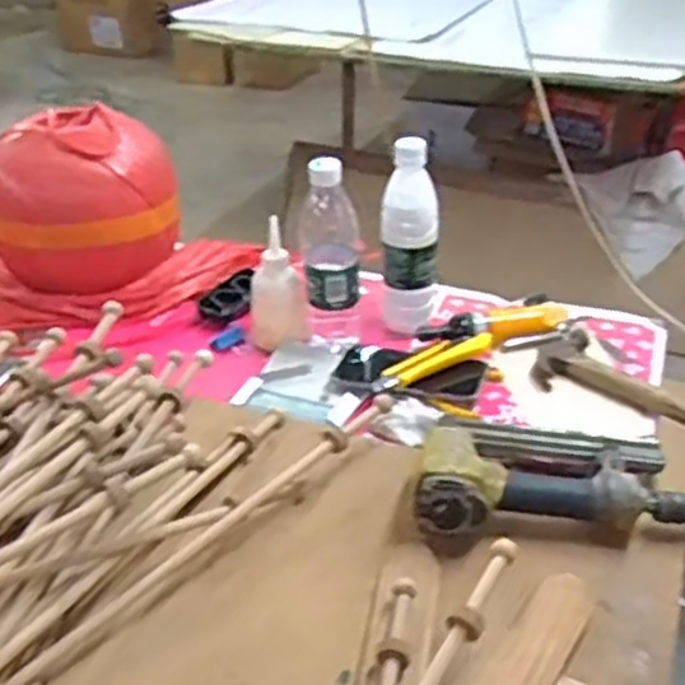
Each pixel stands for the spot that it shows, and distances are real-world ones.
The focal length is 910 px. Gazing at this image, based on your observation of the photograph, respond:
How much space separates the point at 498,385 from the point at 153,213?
43.2cm

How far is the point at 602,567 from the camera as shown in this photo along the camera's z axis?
74.2 cm

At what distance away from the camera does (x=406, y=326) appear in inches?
40.71

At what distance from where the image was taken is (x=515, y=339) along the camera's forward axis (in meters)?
1.003

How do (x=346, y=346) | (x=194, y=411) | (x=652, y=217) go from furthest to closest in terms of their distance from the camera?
(x=652, y=217) > (x=346, y=346) > (x=194, y=411)

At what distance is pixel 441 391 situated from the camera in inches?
36.95

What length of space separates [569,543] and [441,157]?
5.203 feet

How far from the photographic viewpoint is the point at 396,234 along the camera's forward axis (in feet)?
3.195

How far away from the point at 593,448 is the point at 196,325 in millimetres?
464

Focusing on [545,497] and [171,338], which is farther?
[171,338]

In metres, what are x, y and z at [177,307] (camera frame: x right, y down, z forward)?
(-0.196, -0.042, 1.084)

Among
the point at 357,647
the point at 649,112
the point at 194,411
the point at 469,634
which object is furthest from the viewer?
the point at 649,112

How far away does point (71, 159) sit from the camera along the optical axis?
0.989 meters

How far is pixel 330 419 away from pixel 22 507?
1.064 ft

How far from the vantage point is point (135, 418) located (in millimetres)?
821

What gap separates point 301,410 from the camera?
91.6 centimetres

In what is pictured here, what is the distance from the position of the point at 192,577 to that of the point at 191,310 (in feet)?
1.403

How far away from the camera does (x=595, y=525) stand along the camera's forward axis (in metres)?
0.746

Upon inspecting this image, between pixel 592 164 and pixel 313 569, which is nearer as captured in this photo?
pixel 313 569

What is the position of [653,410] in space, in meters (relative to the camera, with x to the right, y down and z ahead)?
(0.312, 0.068, 0.904)

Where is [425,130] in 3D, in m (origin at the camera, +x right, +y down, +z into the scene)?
(0.198, -0.502, 2.150)

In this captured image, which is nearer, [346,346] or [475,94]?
[346,346]

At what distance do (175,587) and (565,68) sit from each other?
129.0 centimetres
